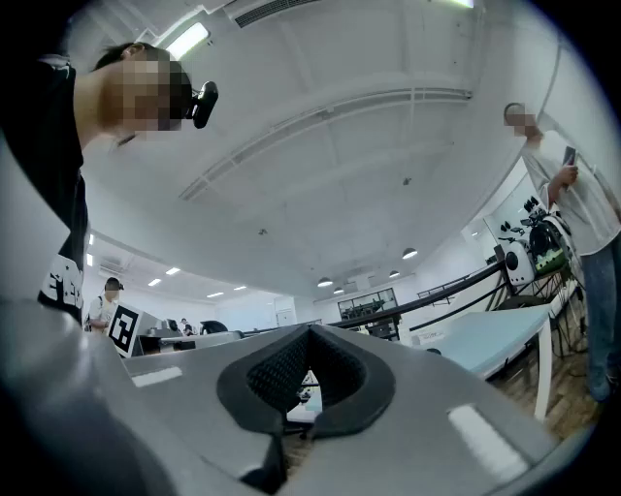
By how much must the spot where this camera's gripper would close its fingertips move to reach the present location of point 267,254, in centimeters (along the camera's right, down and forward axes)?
(-135.1, 2.5, 447.1)

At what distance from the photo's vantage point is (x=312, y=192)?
3.13 meters

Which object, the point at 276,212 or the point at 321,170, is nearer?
the point at 321,170

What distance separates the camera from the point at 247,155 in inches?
79.46

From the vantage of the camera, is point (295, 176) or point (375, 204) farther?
point (375, 204)

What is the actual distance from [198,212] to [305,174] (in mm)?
2371

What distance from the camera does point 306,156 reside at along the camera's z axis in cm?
237.2

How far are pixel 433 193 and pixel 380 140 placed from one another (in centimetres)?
269.8

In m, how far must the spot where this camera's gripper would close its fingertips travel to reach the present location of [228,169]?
2.84

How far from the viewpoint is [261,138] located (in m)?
1.75

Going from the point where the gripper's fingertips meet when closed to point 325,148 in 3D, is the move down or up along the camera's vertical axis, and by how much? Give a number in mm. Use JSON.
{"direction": "up", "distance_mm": 1912}

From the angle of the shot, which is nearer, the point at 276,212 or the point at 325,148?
the point at 325,148

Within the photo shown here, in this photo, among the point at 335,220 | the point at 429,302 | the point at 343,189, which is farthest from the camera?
the point at 335,220

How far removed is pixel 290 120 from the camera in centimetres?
163.1

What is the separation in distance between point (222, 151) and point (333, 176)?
6.991ft

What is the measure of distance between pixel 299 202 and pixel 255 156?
4.896 ft

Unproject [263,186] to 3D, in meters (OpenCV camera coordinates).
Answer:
(-0.938, -1.329, 2.747)

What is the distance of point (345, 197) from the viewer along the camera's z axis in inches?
135.35

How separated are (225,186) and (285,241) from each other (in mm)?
2447

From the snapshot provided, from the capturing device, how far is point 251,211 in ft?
10.67

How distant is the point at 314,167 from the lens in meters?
2.61

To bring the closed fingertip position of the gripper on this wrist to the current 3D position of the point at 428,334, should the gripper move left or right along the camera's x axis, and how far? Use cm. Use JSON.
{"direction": "right", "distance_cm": 82.3}

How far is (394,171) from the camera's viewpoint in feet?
9.58

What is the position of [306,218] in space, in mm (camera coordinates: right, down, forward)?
(-98, -897, 3854)

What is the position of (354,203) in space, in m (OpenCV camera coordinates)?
(1.188, -1.273, 3.680)

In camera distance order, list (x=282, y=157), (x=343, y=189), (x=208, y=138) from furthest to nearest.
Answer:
1. (x=343, y=189)
2. (x=282, y=157)
3. (x=208, y=138)

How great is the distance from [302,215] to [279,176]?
4.154 ft
